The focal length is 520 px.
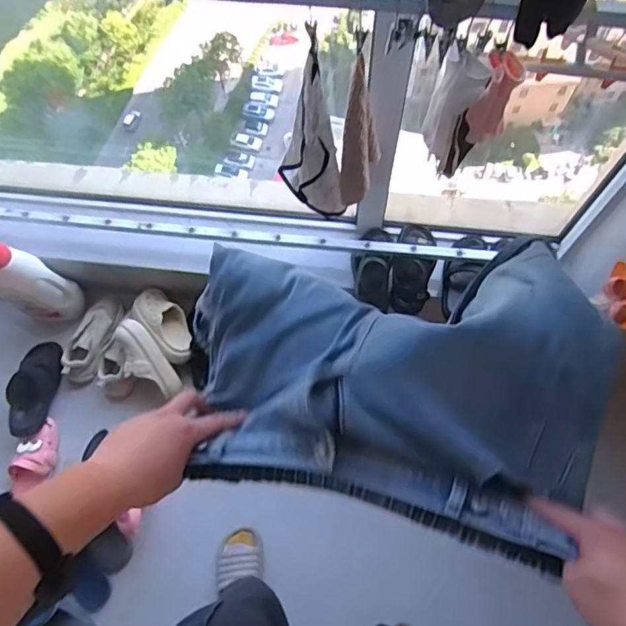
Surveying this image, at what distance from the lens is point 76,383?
5.263 feet

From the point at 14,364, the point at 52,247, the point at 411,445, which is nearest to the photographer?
the point at 411,445

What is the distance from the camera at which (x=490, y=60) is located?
0.83m

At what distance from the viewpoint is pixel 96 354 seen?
5.287ft

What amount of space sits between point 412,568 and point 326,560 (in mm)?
272

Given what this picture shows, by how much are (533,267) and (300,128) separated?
1.781 ft

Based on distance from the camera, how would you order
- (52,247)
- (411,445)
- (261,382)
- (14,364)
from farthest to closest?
1. (52,247)
2. (14,364)
3. (261,382)
4. (411,445)

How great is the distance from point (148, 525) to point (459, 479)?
129.5cm

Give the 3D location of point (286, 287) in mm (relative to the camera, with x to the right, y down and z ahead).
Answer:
(-31, -31, 628)

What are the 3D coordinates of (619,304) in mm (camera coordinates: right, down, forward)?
(545, -15, 929)

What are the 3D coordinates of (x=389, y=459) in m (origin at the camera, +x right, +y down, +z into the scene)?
(0.078, 0.148, 0.527)

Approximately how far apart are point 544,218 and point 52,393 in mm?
1648

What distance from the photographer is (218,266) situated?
64.7 centimetres

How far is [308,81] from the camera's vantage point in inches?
34.97

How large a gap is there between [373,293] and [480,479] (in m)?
0.95

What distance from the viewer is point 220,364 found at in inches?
25.56

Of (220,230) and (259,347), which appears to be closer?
(259,347)

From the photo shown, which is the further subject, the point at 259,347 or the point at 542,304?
the point at 259,347

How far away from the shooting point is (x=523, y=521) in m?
0.49

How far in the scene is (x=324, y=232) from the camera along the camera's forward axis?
1.54 meters

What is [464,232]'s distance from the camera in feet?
4.96

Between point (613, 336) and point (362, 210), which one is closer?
point (613, 336)

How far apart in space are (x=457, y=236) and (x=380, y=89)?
0.58 meters
